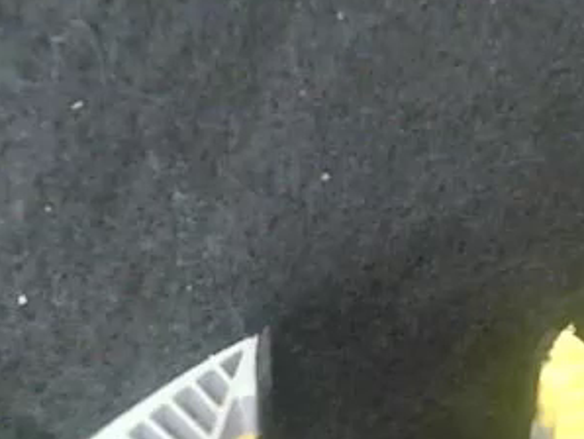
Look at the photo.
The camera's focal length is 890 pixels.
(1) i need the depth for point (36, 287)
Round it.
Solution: 12 cm
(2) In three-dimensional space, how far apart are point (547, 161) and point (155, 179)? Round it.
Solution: 5 cm
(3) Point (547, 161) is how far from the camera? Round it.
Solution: 12 cm
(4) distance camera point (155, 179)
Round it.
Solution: 12 cm
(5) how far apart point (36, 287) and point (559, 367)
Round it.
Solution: 7 cm
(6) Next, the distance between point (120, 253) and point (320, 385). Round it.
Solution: 3 cm
